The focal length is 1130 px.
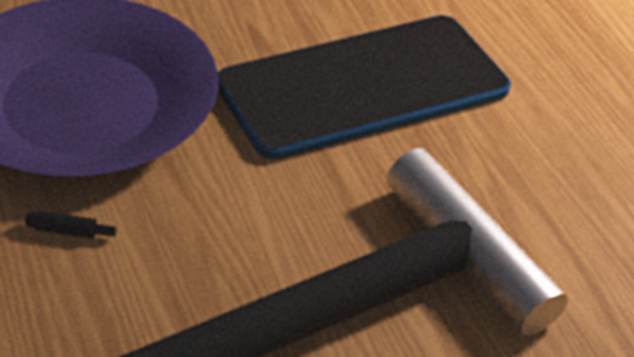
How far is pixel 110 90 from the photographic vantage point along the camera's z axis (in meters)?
0.640

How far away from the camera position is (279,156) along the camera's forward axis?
0.614m

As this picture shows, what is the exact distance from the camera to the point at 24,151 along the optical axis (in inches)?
23.18

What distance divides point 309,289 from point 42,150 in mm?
176

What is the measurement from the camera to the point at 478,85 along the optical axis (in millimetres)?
663

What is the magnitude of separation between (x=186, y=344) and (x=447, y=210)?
0.153m

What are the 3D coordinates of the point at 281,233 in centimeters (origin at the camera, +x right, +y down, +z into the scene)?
(-1.8, 2.8, 57.8)

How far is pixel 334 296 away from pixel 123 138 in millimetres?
164

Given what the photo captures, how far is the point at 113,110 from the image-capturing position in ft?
2.061

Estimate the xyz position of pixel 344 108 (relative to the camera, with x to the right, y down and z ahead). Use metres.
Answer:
(0.015, -0.039, 0.639)

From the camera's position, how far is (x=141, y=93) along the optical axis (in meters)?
0.640

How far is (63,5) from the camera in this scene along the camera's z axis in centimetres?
66.9

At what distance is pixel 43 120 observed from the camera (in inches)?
24.30

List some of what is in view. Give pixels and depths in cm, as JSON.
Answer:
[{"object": "plate", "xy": [77, 85], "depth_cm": 64.1}, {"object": "plug", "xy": [68, 224], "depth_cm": 55.7}, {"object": "hammer", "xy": [233, 341], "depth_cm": 49.7}, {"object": "phone", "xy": [359, 85], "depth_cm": 65.5}]
